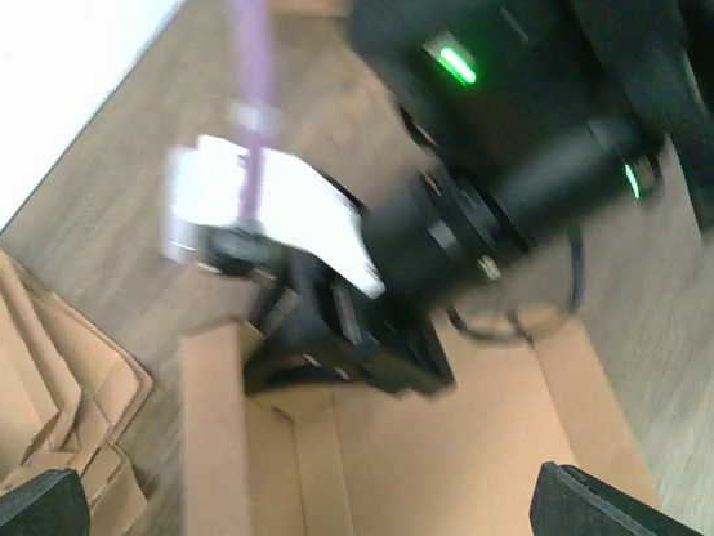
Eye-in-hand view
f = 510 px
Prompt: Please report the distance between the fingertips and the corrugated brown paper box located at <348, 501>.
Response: 23.3cm.

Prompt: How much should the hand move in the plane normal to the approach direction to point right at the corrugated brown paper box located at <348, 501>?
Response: 2.5cm to the right and 16.5cm down.

